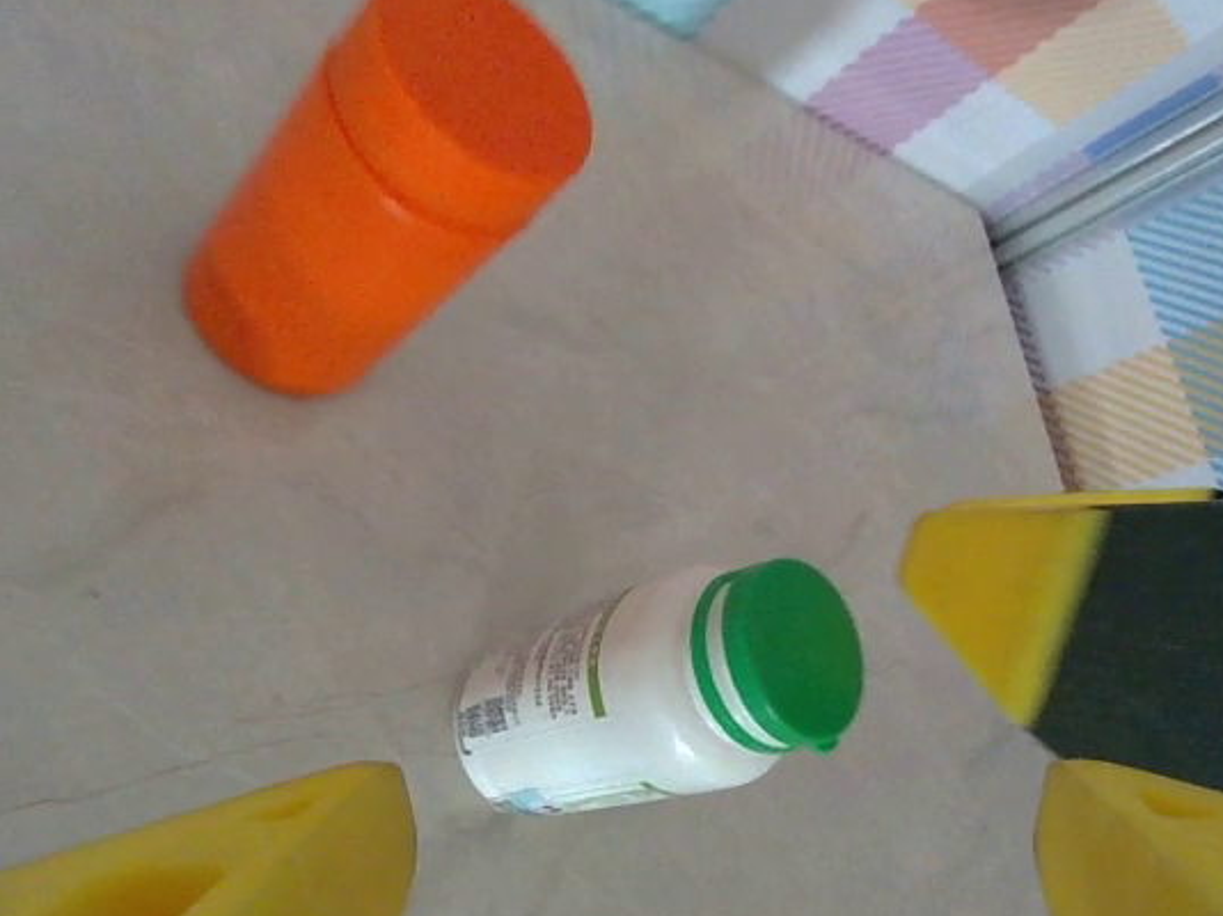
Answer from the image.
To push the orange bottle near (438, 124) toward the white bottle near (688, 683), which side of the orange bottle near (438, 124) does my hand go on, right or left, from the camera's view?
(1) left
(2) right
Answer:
(1)
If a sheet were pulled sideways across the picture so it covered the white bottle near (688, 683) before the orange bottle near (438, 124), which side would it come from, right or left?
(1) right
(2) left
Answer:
(1)
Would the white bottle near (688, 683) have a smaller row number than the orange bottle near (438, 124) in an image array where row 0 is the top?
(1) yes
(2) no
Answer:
(2)
